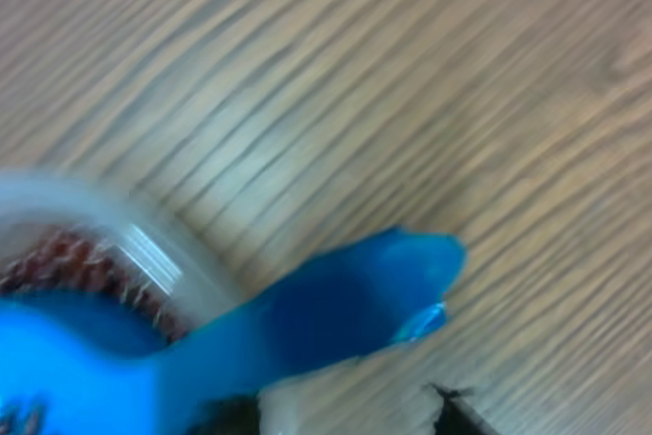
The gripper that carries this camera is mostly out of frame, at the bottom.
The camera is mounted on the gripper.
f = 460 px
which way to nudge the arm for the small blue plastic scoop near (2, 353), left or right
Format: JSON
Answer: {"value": "left"}
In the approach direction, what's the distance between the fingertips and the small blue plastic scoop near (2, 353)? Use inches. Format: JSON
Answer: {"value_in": 1.8}
